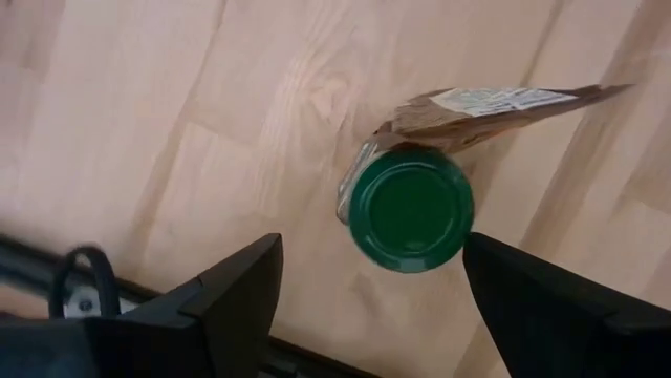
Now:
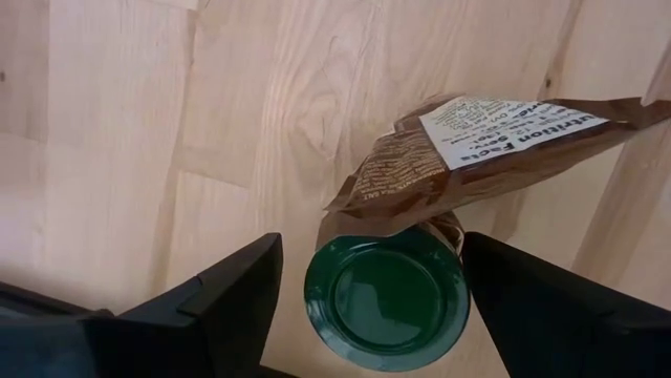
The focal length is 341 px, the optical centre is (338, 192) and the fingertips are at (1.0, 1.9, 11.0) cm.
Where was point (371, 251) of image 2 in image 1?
[404, 170]
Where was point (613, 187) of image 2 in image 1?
[555, 187]
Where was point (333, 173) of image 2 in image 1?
[335, 145]
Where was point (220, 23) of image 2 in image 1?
out of view
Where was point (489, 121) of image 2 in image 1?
[491, 96]
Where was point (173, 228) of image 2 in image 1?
[170, 175]
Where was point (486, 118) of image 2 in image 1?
[489, 96]
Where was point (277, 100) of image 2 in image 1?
[295, 71]
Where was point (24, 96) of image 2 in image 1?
[30, 26]
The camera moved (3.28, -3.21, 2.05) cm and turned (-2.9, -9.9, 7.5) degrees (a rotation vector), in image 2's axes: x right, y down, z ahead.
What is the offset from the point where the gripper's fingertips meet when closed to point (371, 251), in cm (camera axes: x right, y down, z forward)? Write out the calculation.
Same point in image 1: (404, 170)
Lens distortion: small
Without the rotation = (404, 170) rotated by (2.9, 9.9, -7.5) degrees = (463, 138)
Parallax in y = 138 - 251 = -113 px
Pixels from centre = 138 - 192 = -54 px
Depth = (focal length · move down - pixels from centre · move ahead) / parallax = (341 · (-3.21) - (-54) · 2.05) / (-113) = (-1094.61 - (-110.7)) / (-113) = -983.91 / (-113) = 8.7 cm
Right of the camera = (x - centre x) · depth / focal length = (371 - 338) · 8.7 / 341 = 0.8 cm
Down from the camera = (y - centre y) · depth / focal length = (251 - 192) · 8.7 / 341 = 1.5 cm
From the fingertips = (right, down, depth) - fingertips = (0.8, 1.5, 8.7) - (1.0, 1.9, 11.0) = (-0.2, -0.4, -2.3) cm
If I closed now, would that point be between the fingertips? maybe
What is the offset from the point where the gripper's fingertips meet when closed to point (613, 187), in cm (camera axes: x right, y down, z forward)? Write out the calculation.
Same point in image 1: (555, 187)
Lens distortion: small
Without the rotation = (555, 187) rotated by (2.9, 9.9, -7.5) degrees = (646, 131)
Parallax in y = 131 - 187 = -56 px
Pixels from centre = 131 - 192 = -61 px
Depth = (focal length · move down - pixels from centre · move ahead) / parallax = (341 · (-3.21) - (-61) · 2.05) / (-56) = (-1094.61 - (-125.05)) / (-56) = -969.56 / (-56) = 17.3 cm
Right of the camera ≈ 14.2 cm
Down from the camera ≈ -0.3 cm
From the fingertips = (right, down, depth) - fingertips = (14.2, -0.3, 17.3) - (1.0, 1.9, 11.0) = (13.2, -2.2, 6.3) cm
If I closed now, would that point be between the fingertips? no
